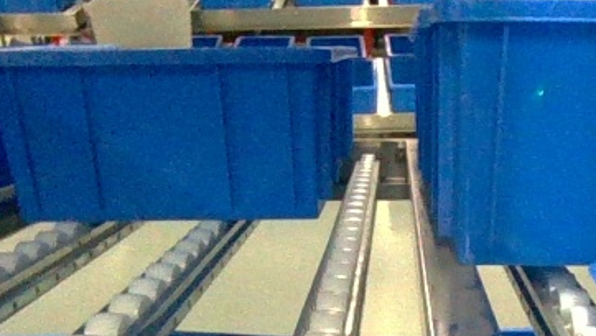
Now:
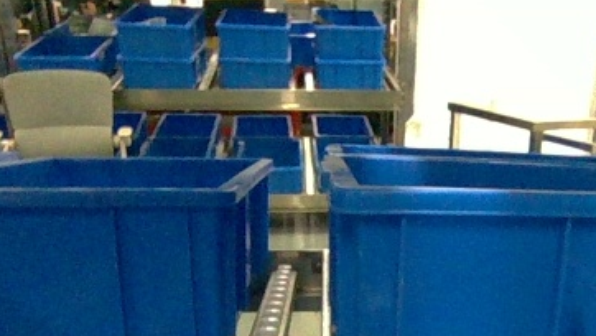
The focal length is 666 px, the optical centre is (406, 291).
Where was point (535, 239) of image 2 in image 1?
out of view
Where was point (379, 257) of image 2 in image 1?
[482, 69]
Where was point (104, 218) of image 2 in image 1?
[210, 76]
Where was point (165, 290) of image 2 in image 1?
[266, 149]
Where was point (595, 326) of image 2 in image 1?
out of view
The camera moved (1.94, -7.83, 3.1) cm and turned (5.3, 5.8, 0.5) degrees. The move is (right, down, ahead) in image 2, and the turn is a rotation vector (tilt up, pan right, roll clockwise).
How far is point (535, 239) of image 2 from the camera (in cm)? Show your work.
Same point in image 1: out of view, so can't triangulate
Depth ≈ 39.5 cm
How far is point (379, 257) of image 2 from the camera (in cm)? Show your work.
Same point in image 1: (482, 69)
Lens distortion: small
With the camera's turn undone = (482, 69) rotated by (-5.3, -5.8, -0.5) degrees = (412, 136)
Disparity in y = 136 − 257 = -121 px
Pixels from centre = 136 − 291 = -155 px
Depth = (focal length × move down − pixels from centre × move ahead) / disparity = (666 × (-7.83) − (-155) × 3.1) / (-121) = (-5214.78 − (-480.5)) / (-121) = -4734.28 / (-121) = 39.1 cm
